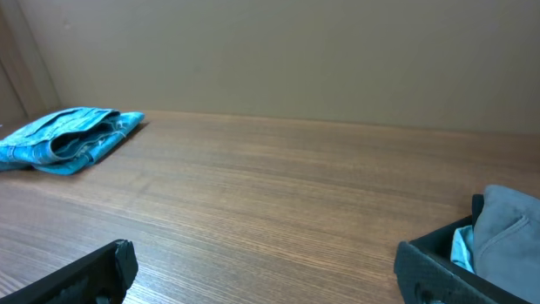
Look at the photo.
Q: Depth estimate for the surface at [159, 219], please. Reply in plain English.
A: Around 15.0in.
Q: is the surface at [82, 166] nearer to camera compared to the surface at [92, 233]
Reply YES or NO.
A: NO
Q: The surface at [289, 281] is how far from the camera? Reply in plain English.
A: 11.2in or so.
